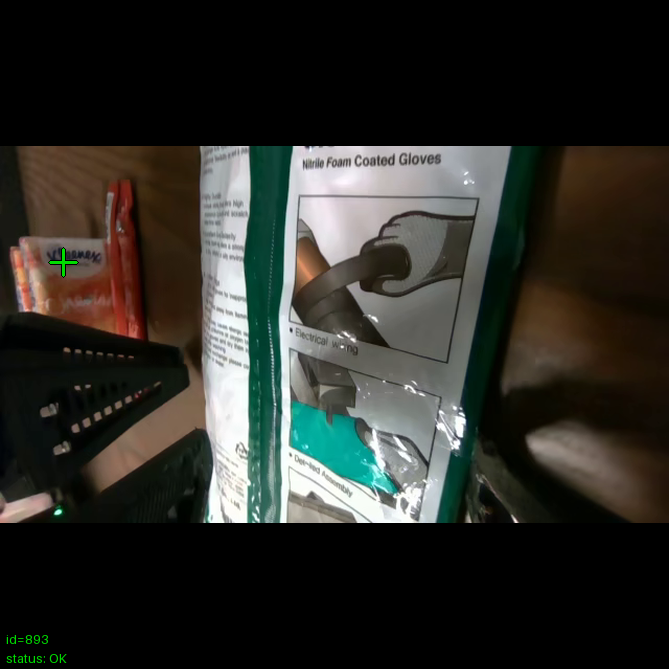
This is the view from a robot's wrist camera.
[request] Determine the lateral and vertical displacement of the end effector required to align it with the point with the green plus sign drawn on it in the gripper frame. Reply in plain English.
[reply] 0.175 m left and 0.023 m up should do it.
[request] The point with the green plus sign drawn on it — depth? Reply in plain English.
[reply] It's 0.218 m away.
